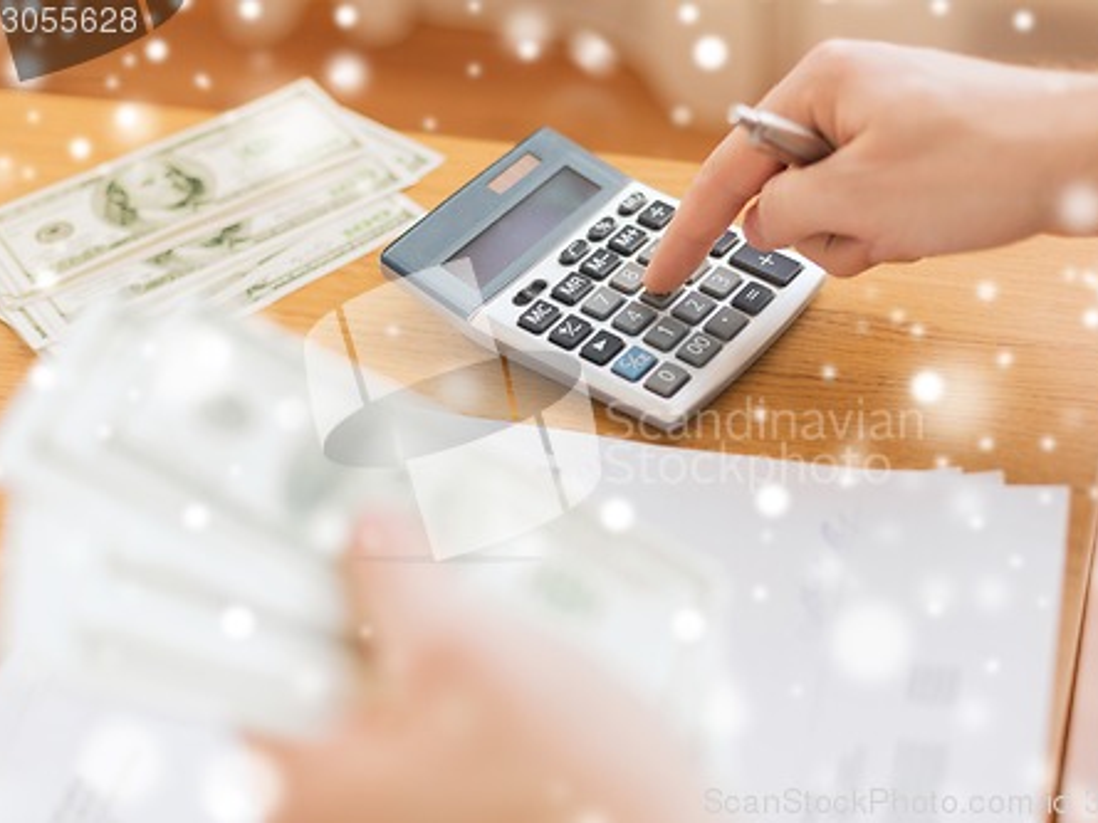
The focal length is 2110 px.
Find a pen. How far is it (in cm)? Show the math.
Position in the image: (780, 137)
Edge pixels: (730, 112), (827, 156)
Size in the image = √((827 - 730)² + (156 - 112)²) = 107 px
Physical size ≈ 3.5 cm
Distance = focal length × physical size / size in the image = 2110 × 3.5 / 107 = 69.0 cm
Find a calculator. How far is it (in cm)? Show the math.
Position in the image: (589, 282)
Edge pixels: (416, 223), (772, 342)
Size in the image = √((772 - 416)² + (342 - 223)²) = 375 px
Physical size ≈ 12.8 cm
Distance = focal length × physical size / size in the image = 2110 × 12.8 / 375 = 72.0 cm
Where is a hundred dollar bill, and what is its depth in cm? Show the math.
Position in the image: (206, 250)
Edge pixels: (18, 329), (389, 171)
Size in the image = √((389 - 18)² + (329 - 171)²) = 403 px
Physical size ≈ 14.6 cm
Distance = focal length × physical size / size in the image = 2110 × 14.6 / 403 = 76.4 cm
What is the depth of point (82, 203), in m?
0.78
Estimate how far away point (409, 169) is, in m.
0.79
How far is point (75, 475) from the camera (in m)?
0.61
